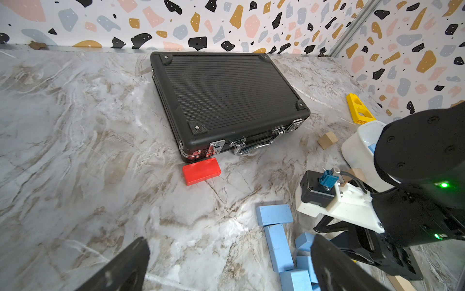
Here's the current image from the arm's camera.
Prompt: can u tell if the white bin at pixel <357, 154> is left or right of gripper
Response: My answer: right.

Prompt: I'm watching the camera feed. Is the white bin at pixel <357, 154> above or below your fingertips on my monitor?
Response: In the shot, the white bin at pixel <357, 154> is above the fingertips.

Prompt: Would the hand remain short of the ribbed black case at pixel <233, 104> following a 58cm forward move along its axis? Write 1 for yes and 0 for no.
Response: 0

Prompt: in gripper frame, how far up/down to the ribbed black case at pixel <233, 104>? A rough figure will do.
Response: Go 2cm up.

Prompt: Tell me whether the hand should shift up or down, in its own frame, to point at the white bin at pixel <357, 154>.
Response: Move down.

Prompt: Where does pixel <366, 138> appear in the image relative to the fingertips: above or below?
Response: Pixel <366, 138> appears above the fingertips in the image.

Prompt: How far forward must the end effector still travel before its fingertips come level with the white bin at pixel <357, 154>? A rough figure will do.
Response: Close to 28cm.

